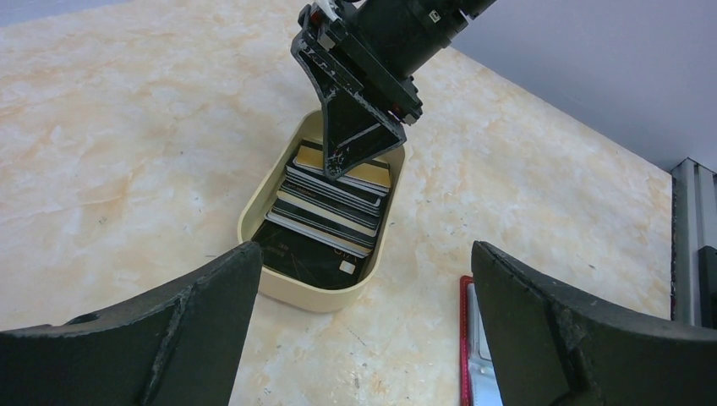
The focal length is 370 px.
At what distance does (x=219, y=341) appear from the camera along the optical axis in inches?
4.26

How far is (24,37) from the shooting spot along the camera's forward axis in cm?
36.3

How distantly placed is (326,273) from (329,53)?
153mm

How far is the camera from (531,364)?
0.311ft

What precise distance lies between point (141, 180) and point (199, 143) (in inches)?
2.46

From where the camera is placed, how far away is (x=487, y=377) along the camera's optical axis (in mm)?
264

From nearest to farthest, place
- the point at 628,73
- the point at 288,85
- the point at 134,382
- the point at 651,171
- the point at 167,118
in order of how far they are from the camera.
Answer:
the point at 134,382 → the point at 167,118 → the point at 288,85 → the point at 651,171 → the point at 628,73

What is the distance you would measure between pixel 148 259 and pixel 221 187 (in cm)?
8.3

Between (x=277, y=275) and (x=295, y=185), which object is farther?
(x=295, y=185)

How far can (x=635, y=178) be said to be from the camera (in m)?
0.505

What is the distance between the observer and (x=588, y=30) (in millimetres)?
560

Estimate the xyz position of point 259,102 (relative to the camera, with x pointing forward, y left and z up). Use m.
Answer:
(0.396, 0.114, 0.109)

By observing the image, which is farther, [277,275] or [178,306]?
[277,275]

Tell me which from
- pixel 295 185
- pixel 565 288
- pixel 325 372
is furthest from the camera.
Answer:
pixel 295 185

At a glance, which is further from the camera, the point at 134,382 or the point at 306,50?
the point at 306,50

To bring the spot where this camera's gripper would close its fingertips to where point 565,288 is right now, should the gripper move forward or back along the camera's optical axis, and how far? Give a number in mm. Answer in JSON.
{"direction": "back", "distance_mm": 54}

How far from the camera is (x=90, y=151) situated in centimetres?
30.1

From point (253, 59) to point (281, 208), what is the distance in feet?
0.801

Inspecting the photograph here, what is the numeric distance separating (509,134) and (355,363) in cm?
36.9

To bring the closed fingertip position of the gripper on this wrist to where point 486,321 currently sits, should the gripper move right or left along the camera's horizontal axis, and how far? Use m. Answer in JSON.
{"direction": "right", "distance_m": 0.043}

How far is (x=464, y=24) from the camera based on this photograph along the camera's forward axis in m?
0.230

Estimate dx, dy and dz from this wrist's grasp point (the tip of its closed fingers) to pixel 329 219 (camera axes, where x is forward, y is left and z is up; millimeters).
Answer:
(147, 28, 6)

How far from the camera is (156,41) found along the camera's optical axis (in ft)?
1.358

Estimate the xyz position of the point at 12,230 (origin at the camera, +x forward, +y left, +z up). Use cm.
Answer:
(24.8, 24.1, -1.9)

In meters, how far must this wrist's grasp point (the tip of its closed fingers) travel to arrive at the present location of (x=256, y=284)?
0.044

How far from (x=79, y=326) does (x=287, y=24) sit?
0.530m

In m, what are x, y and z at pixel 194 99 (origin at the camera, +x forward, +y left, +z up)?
(0.372, 0.175, 0.106)
